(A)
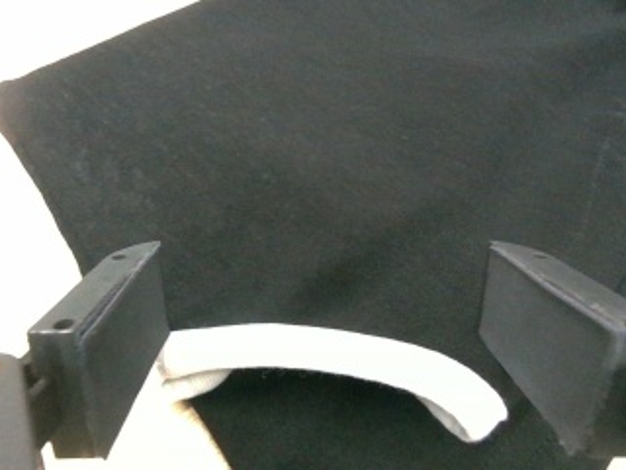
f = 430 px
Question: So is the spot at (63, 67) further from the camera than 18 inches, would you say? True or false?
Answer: False.

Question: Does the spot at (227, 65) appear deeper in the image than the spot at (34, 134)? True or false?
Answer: True.

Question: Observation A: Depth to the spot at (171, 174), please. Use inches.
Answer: 6.8 inches from the camera.

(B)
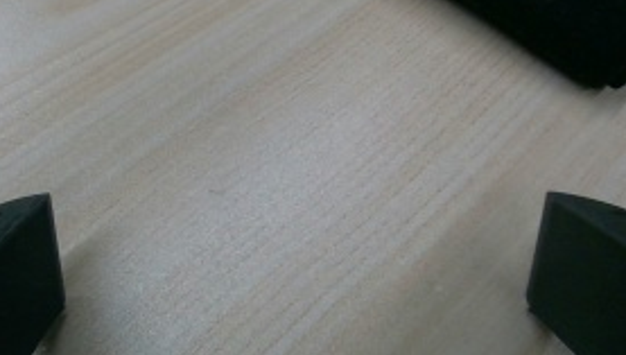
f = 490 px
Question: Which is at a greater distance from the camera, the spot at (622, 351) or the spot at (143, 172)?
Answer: The spot at (143, 172), by depth.

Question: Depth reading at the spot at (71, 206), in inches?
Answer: 4.2 inches from the camera.

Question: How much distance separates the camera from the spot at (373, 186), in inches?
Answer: About 4.6 inches from the camera.

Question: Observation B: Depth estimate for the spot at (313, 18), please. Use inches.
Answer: About 5.4 inches.

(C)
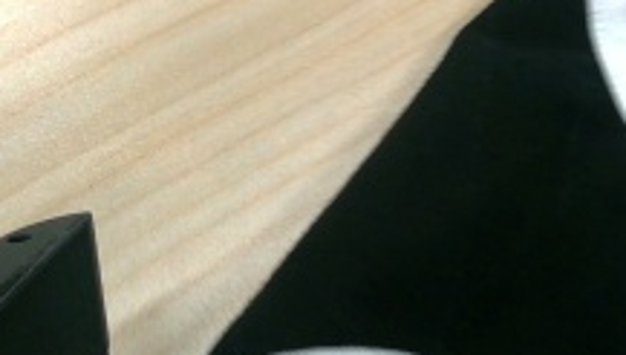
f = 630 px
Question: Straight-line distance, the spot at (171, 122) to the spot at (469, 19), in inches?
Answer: roughly 3.0 inches

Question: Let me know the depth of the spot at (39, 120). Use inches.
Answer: Close to 5.3 inches.

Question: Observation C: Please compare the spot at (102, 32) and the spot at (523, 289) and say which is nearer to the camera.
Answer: That's the spot at (523, 289).

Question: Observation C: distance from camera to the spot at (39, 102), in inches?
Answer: I'd say 5.4 inches.

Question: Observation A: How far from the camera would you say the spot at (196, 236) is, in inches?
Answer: 6.4 inches or so.

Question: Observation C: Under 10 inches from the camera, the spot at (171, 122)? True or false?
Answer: True.

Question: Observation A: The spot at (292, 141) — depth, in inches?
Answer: It's 7.4 inches away.

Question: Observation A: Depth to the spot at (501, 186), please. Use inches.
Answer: Looks like 7.4 inches.

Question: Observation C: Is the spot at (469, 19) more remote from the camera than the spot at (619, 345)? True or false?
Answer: True.

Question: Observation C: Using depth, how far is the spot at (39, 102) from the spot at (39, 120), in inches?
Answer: It comes to 0.2 inches.

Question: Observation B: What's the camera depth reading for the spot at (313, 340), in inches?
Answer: It's 3.9 inches away.

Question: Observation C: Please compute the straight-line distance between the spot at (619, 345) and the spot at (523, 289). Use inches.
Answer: Roughly 0.6 inches.

